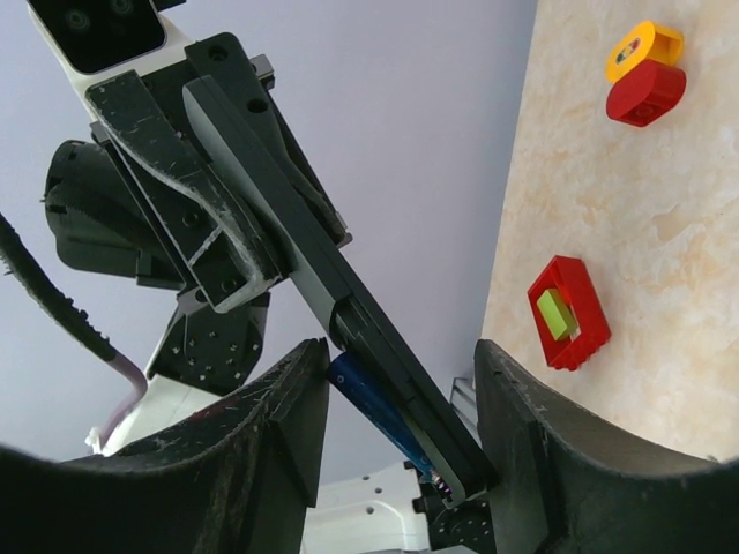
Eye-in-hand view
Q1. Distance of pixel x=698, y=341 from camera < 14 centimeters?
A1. no

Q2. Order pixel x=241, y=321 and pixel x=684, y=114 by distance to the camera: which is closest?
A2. pixel x=241, y=321

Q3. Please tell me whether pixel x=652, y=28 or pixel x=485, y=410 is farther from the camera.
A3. pixel x=652, y=28

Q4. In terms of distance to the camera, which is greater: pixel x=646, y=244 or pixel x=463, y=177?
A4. pixel x=463, y=177

